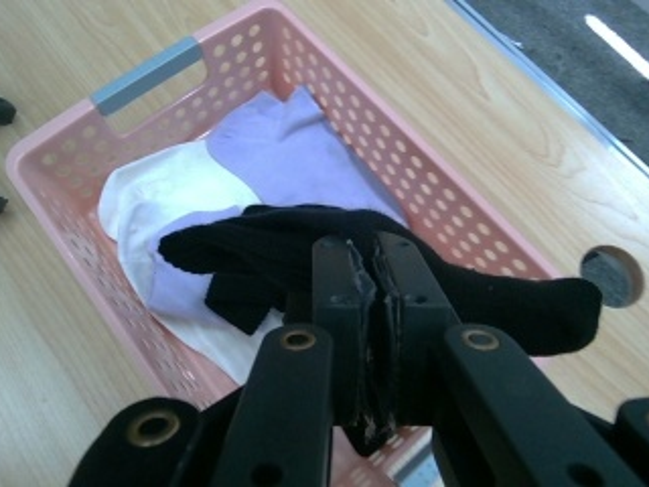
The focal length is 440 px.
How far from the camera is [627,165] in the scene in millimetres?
365

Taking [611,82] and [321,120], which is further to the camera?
[611,82]

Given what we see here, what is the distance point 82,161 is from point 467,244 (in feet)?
0.878

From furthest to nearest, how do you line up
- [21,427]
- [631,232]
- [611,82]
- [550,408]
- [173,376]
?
1. [611,82]
2. [631,232]
3. [21,427]
4. [173,376]
5. [550,408]

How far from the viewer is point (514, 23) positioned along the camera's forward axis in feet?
3.795

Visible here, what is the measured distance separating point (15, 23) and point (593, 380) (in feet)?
1.833

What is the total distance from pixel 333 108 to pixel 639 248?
0.262 meters

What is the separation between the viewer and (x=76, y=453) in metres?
0.290

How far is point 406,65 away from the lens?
0.391m

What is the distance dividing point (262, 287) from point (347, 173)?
0.376 feet

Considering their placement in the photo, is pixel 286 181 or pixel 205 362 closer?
pixel 205 362

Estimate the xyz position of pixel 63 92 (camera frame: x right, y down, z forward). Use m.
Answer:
(-0.221, -0.128, 0.370)

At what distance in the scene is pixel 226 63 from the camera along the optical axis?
0.322 meters

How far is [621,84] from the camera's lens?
1107mm

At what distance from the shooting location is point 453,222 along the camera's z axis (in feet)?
0.964

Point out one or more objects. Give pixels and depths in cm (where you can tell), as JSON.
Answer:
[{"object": "black sock", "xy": [278, 238]}, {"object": "white sock", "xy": [161, 191], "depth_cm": 33.7}, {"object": "purple sock", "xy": [299, 153], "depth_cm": 35.0}]

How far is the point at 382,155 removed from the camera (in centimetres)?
31.5

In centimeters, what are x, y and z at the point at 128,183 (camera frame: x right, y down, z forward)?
(-14.8, -4.5, 33.2)
